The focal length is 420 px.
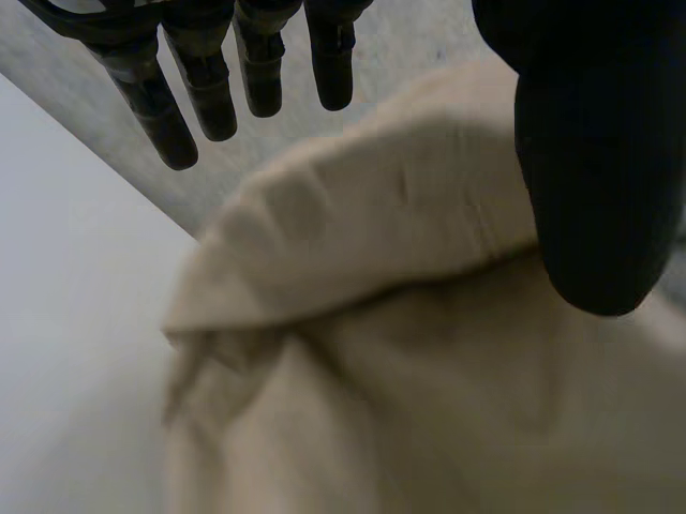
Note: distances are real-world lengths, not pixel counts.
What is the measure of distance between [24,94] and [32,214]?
0.174 meters

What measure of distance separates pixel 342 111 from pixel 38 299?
0.358 m

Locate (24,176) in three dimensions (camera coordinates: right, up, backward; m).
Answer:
(-0.288, 0.076, -0.375)

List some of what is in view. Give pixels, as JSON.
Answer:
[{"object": "cloth", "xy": [407, 375]}]

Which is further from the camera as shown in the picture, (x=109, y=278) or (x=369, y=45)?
(x=369, y=45)

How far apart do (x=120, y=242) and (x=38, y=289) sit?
8.7cm

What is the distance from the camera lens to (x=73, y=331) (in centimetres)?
33.8

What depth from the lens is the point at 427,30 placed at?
48.9cm

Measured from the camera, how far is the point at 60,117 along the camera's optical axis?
0.454m

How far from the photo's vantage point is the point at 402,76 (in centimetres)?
49.6

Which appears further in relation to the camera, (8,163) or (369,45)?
(369,45)

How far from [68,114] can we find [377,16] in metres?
0.361

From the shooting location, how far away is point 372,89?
0.495 m

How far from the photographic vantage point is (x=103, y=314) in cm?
36.2

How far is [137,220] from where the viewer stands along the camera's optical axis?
0.436 m

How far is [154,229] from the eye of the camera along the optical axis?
445 millimetres

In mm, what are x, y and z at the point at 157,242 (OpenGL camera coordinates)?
(-193, 19, -434)
